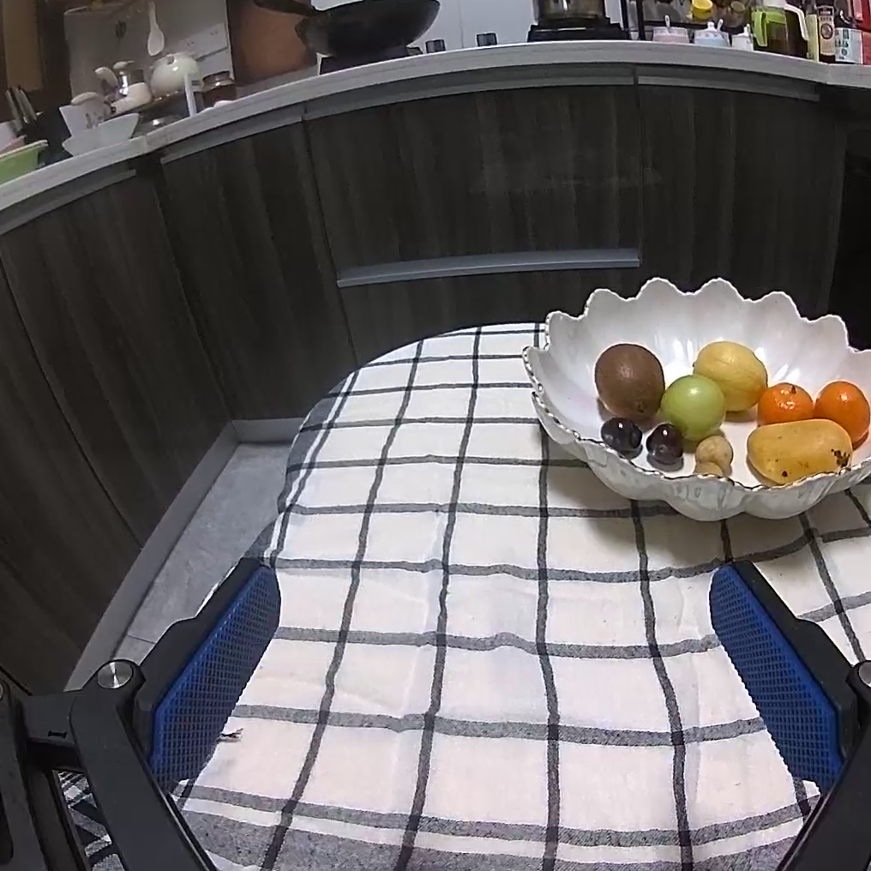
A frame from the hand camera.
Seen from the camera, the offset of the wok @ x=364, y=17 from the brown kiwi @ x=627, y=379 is 36.0cm to the left, 77.6cm up and 44.0cm forward.
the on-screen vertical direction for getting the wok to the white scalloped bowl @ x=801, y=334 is down
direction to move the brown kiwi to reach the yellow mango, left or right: right
